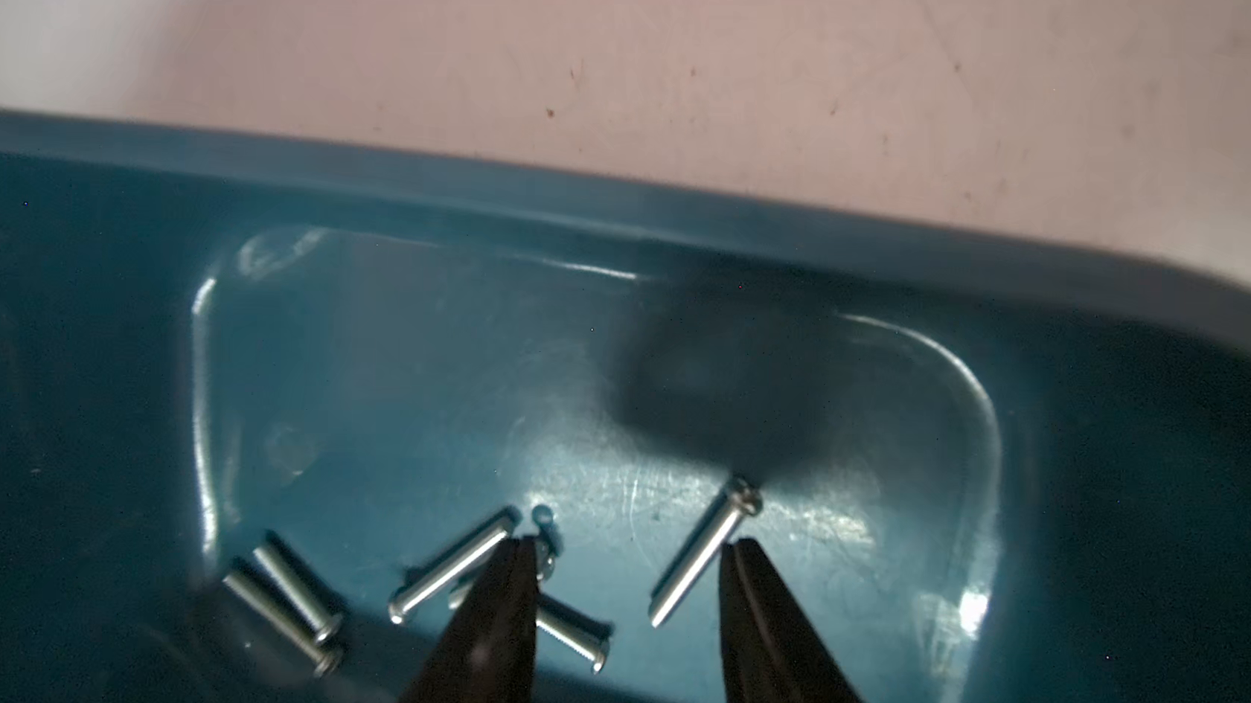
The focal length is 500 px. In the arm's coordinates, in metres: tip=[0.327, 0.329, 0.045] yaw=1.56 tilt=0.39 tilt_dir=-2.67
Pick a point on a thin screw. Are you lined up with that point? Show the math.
Thin screw: at (738, 503)
Going straight down, the gripper lands at: (666, 483)
Gap right in the image ≈ 0.018 m
Gap up in the image ≈ -0.002 m
Image right, in the arm's axes = (cos(yaw), sin(yaw)) = (cos(1.56), sin(1.56)) = (0.011, 1.000)
Image up, in the arm's axes = (-sin(yaw), cos(yaw)) = (-1.000, 0.011)
Move = gap right · image right + gap up · image up = 0.018 · (0.011, 1.000) + (-0.002) · (-1.000, 0.011) = (0.002, 0.018) m
Goal = tip + move = (0.327, 0.329) + (0.002, 0.018) = (0.329, 0.347) m
Distance to move = √(0.002² + 0.018²) = 0.018 m
Lined up (within 0.02 m)? 0.018 < 0.02, so yes
